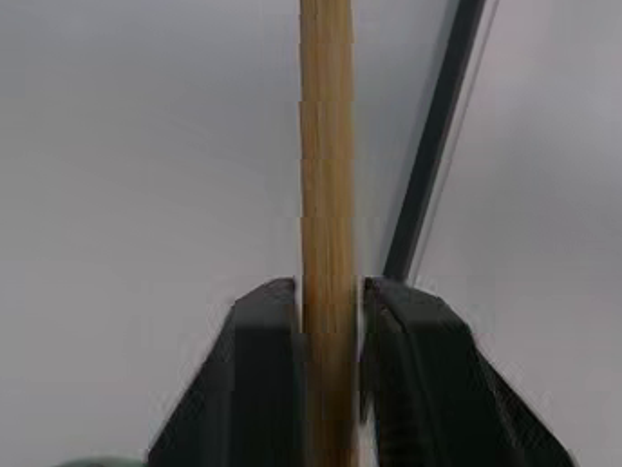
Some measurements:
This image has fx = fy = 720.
| the spot at pixel (x=492, y=399) depth value | 2.8 inches. |
| the spot at pixel (x=492, y=67) depth value | 37.6 inches. |
| the spot at pixel (x=335, y=312) depth value | 3.9 inches. |
| the spot at pixel (x=451, y=64) depth value | 37.2 inches. |
| the spot at pixel (x=413, y=230) depth value | 37.9 inches. |
